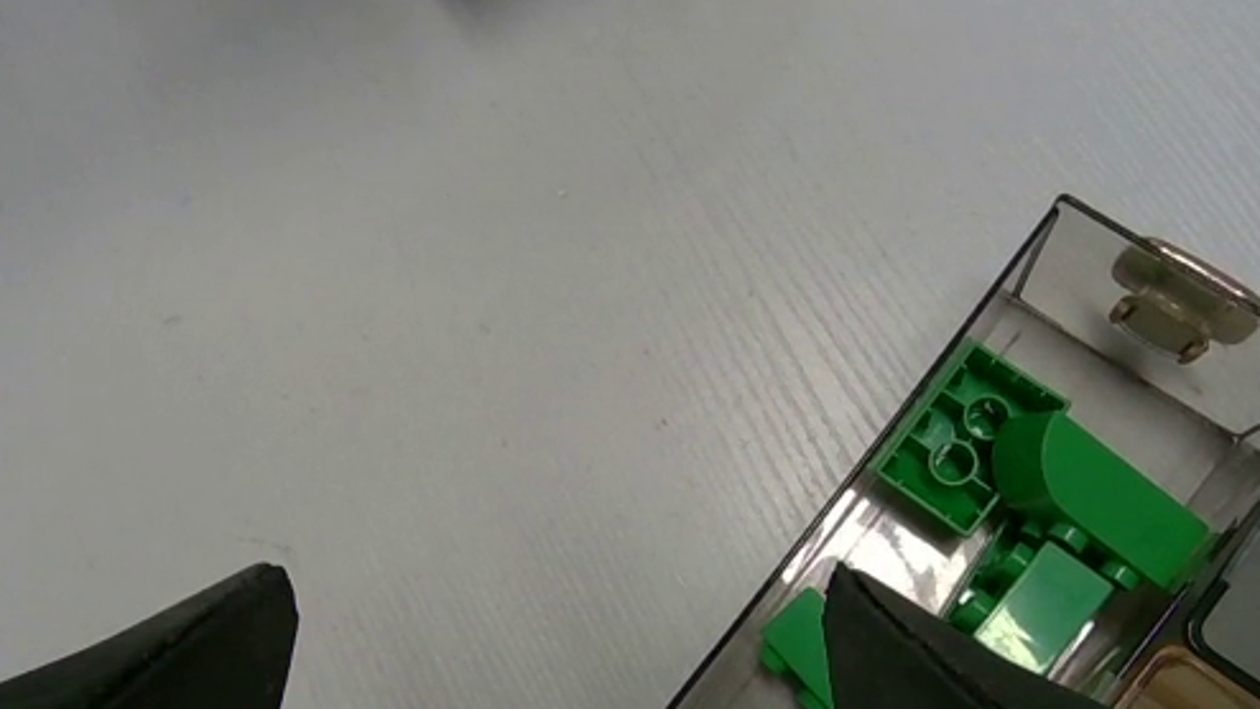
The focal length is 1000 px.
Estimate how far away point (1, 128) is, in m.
0.40
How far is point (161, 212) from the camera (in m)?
0.38
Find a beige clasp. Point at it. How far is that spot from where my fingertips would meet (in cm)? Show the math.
Where the fingertips would meet: at (557, 593), depth ≈ 14.9 cm
Beige clasp: at (1182, 302), depth ≈ 25.4 cm
Ahead = object depth - fingertip depth = 25.4 - 14.9 = 10.5 cm
Right of the fingertips ≈ 15.6 cm
Down from the fingertips ≈ -6.3 cm
Total distance = √(ahead² + right² + down²) = √(10.5² + 15.6² + (-6.3)²) = 19.8 cm
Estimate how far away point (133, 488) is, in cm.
35.7
